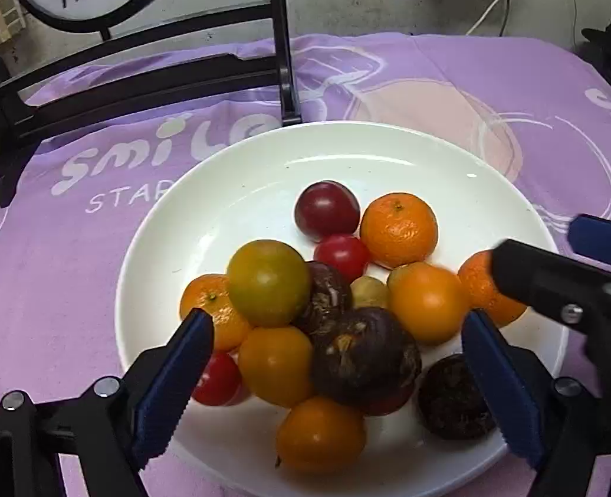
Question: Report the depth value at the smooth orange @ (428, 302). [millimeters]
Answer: 147 mm

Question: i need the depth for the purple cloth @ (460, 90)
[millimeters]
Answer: 315 mm

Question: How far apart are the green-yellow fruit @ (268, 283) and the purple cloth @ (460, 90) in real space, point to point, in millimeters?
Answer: 295 mm

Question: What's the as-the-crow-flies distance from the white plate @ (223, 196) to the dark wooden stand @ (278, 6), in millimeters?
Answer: 166 mm

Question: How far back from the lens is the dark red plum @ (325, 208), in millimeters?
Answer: 205 mm

